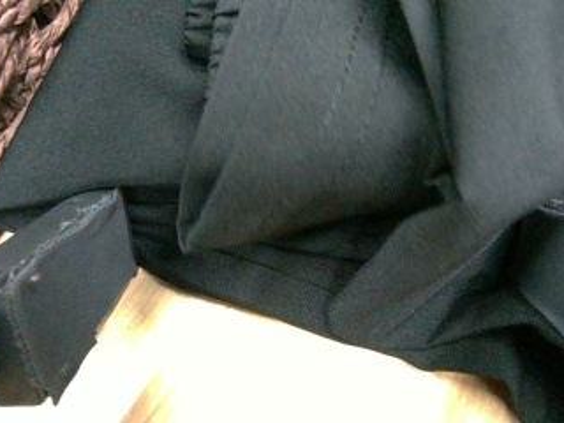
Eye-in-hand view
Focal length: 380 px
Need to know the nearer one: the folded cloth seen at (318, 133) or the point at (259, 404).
folded cloth seen at (318, 133)
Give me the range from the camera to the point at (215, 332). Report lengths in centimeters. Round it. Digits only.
9
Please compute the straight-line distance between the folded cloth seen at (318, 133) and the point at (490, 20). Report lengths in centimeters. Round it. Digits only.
3
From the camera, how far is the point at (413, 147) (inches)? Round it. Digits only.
3
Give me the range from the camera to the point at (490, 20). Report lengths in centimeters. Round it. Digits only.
6
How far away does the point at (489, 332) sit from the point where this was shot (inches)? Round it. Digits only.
3
